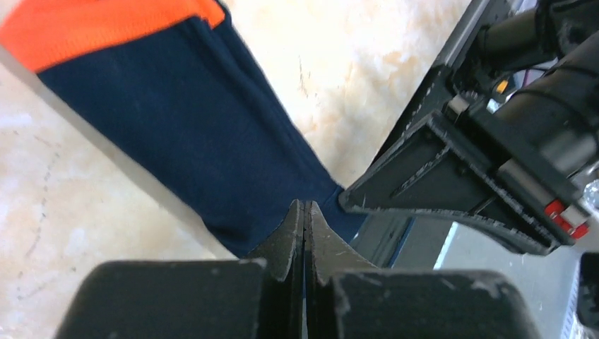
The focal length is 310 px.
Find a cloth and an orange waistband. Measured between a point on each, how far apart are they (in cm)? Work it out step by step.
Cloth: at (148, 66), depth: about 16.6 cm
Orange waistband: at (53, 30), depth: about 14.5 cm
Difference across the image: about 3.7 cm
Depth difference = 16.6 - 14.5 = 2.1 cm
Total distance = sqrt(difference across the image^2 + depth difference^2) = sqrt(3.7^2 + 2.1^2) = 4.3 cm
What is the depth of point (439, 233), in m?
0.31
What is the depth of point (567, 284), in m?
0.51
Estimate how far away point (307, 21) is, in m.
0.23
